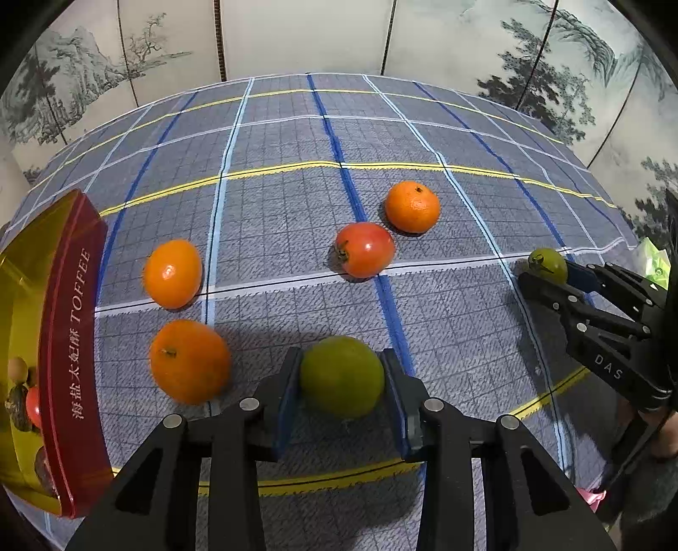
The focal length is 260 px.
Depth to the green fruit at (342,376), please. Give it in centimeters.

About 9.6 centimeters.

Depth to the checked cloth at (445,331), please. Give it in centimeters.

About 14.2 centimeters.

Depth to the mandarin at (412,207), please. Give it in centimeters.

About 15.5 centimeters.

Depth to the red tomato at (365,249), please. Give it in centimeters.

About 13.4 centimeters.

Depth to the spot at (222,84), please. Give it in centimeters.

About 33.8 centimeters.

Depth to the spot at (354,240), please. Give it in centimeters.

About 13.5 centimeters.

